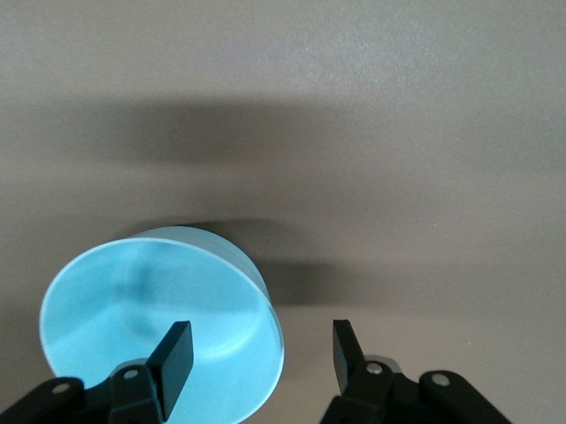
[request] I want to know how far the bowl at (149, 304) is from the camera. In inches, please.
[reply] Roughly 8.3 inches from the viewpoint.
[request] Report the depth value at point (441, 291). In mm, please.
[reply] Maybe 208 millimetres.
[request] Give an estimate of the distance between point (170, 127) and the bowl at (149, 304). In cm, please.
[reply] Looks like 10.9 centimetres.
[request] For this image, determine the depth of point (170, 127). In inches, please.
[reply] Around 7.1 inches.
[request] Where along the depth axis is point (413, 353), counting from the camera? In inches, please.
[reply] It's 8.8 inches away.
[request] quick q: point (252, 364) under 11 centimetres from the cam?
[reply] No
